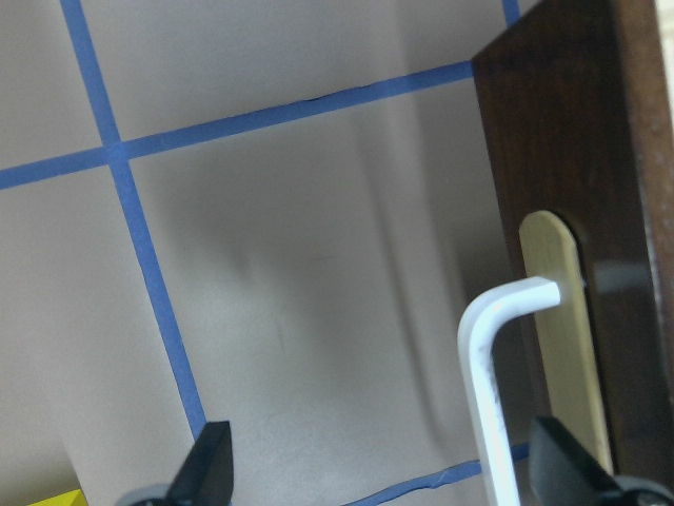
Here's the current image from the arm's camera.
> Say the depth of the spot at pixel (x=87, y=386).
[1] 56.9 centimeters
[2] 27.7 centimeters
[2] 27.7 centimeters
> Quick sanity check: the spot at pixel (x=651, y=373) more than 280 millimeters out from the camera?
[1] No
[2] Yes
[1] No
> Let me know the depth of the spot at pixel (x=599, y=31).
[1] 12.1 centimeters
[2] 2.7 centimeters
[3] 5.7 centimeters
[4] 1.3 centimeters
[1] 12.1 centimeters
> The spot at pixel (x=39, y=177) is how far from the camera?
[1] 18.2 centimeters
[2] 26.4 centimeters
[2] 26.4 centimeters
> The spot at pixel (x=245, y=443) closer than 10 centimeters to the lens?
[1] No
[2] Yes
[1] No
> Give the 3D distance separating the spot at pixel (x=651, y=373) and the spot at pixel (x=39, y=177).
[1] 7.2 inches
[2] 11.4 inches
[2] 11.4 inches
